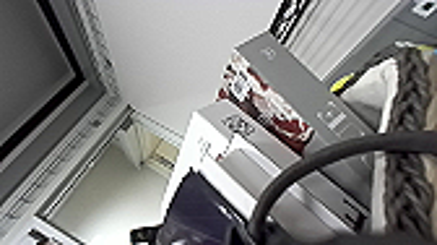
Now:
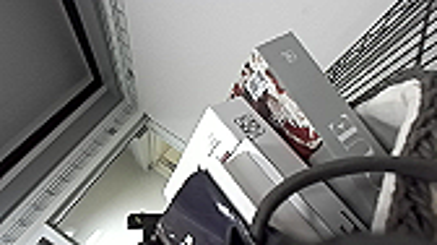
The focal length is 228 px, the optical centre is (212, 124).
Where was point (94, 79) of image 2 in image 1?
[76, 76]
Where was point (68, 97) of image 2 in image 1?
[52, 93]
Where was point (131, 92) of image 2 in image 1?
[112, 84]
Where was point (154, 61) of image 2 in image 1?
[128, 45]
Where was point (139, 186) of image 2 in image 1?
[132, 183]
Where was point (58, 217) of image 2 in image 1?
[48, 209]
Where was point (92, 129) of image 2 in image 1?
[77, 121]
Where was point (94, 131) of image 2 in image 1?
[79, 124]
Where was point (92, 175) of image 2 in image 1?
[80, 167]
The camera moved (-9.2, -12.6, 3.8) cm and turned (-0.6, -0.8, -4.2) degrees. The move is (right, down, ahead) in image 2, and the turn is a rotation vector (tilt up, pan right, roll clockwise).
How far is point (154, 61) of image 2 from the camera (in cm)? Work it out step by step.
Same point in image 1: (128, 45)
Lens distortion: small
Corrected for the turn = (128, 45) rotated by (0.6, 0.8, 4.2) degrees = (137, 37)
Shift in y = 37 - 61 = -24 px
Pixels from centre = 37 - 124 = -87 px
Depth = (focal length · move down - pixels from centre · move ahead) / shift = (228 · (-12.6) - (-87) · 3.8) / (-24) = (-2872.8 - (-330.6)) / (-24) = -2542.2 / (-24) = 105.9 cm
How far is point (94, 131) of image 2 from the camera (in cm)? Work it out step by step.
Same point in image 1: (79, 124)
Lens distortion: small
Corrected for the turn = (79, 124) rotated by (0.6, 0.8, 4.2) degrees = (84, 112)
Shift in y = 112 - 131 = -19 px
Pixels from centre = 112 - 124 = -12 px
Depth = (focal length · move down - pixels from centre · move ahead) / shift = (228 · (-12.6) - (-12) · 3.8) / (-19) = (-2872.8 - (-45.6)) / (-19) = -2827.2 / (-19) = 148.8 cm
